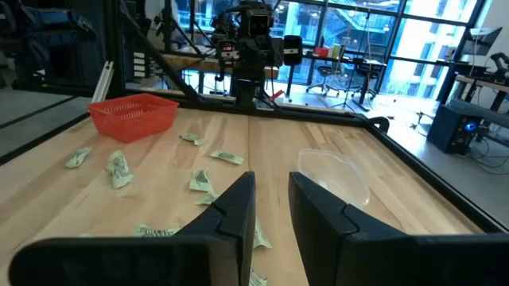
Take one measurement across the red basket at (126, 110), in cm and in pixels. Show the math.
Actual size ≈ 15.9 cm
Edge pixels: (95, 126), (175, 109)
Apparent size = sqrt((175 - 95)^2 + (126 - 109)^2) = 82 px
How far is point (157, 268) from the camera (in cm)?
3.6
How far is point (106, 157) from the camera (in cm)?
43.8
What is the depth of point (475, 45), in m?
3.294
